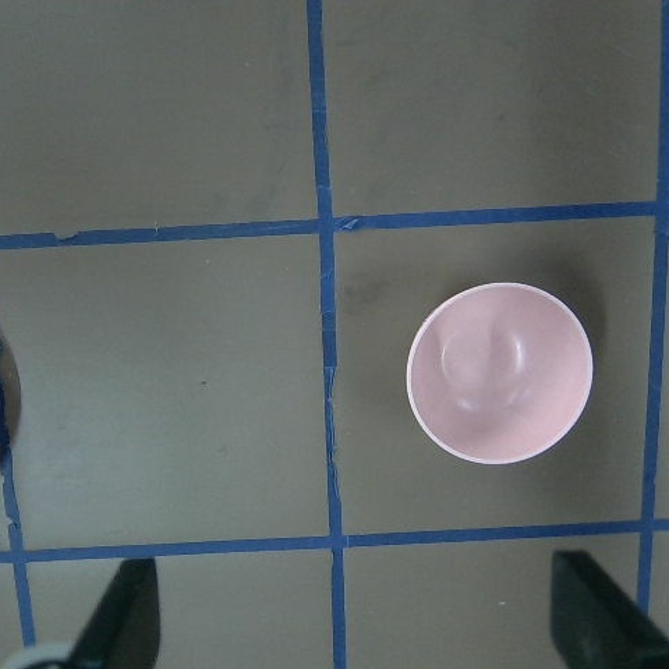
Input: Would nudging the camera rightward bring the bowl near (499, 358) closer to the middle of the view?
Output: yes
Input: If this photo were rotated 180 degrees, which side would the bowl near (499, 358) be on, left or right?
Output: left
